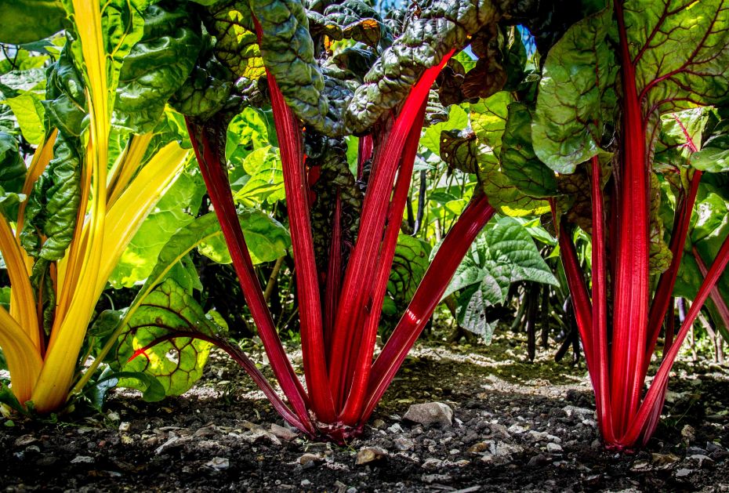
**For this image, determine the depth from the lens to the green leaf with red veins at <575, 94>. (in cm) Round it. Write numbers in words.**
sixty-two centimetres

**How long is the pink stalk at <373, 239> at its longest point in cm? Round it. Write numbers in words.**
thirty-two centimetres

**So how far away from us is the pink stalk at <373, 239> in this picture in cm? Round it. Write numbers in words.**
sixty-seven centimetres

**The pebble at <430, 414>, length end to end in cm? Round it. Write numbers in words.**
four centimetres

